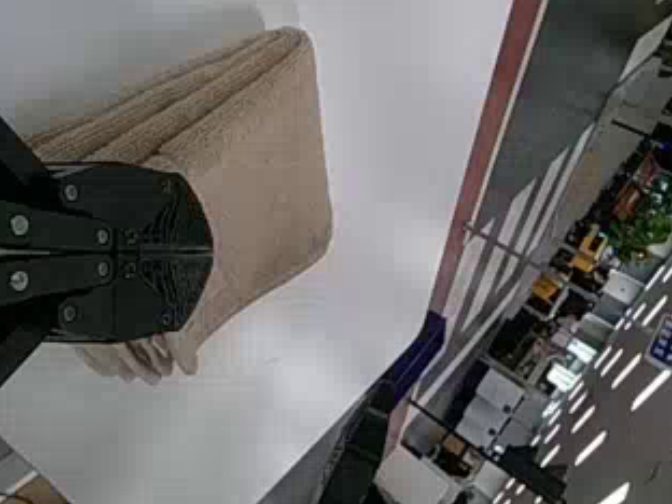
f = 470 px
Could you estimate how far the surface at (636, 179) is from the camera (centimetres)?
964.3 cm

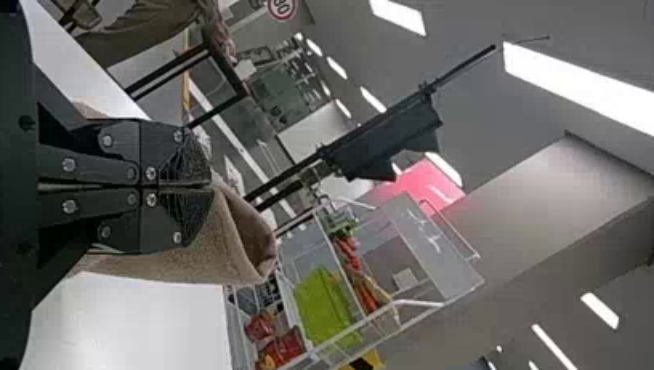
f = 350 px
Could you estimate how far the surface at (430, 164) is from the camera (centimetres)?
301.1 cm

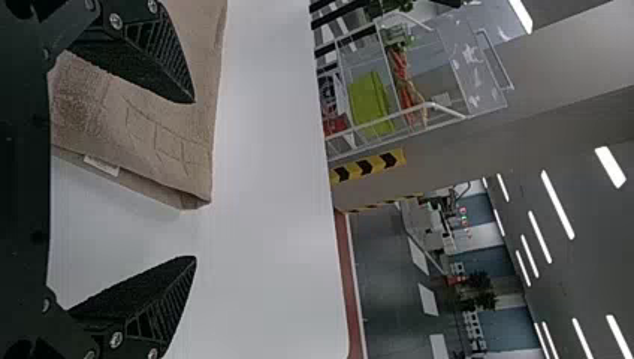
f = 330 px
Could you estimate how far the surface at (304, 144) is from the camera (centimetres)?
64.9 cm

